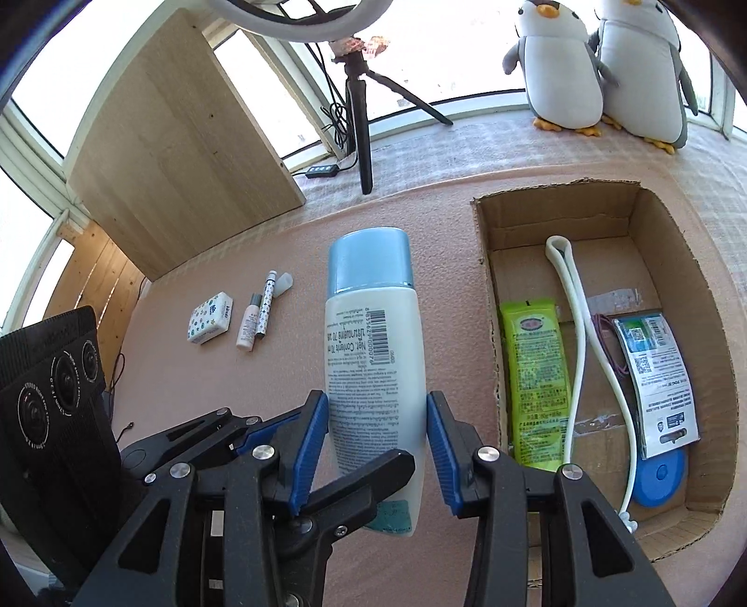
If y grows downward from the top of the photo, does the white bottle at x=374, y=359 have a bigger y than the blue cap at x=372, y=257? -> Yes.
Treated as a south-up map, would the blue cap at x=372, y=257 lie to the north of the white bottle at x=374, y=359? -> No.
